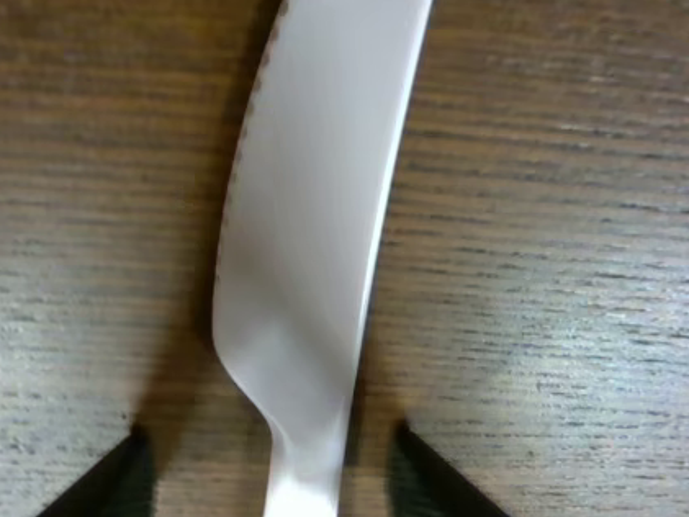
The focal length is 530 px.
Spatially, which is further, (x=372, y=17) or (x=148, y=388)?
(x=148, y=388)

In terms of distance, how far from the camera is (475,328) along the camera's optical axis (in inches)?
3.44

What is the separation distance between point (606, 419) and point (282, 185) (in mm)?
72

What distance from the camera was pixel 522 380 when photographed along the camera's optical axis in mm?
93

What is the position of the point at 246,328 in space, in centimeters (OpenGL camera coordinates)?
(-1.5, -1.1, -8.0)

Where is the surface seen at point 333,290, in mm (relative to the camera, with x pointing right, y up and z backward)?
(-2, -5, -80)

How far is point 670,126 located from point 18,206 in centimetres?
8.9

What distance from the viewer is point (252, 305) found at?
7.9cm

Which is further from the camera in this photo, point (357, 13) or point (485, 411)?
point (485, 411)

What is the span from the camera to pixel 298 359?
8.4 centimetres

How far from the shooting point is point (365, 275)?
79 millimetres

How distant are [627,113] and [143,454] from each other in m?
0.087

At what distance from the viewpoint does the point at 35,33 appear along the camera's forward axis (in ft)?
0.200

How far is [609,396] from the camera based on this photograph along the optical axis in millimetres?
97

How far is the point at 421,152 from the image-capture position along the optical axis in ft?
0.241

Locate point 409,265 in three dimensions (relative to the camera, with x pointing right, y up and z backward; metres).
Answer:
(0.009, -0.001, -0.081)

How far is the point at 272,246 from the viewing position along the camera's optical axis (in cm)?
7.6

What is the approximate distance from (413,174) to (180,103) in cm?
3.2

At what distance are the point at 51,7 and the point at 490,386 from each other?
85mm

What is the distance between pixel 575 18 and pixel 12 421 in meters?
0.105

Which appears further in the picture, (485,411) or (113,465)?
(485,411)
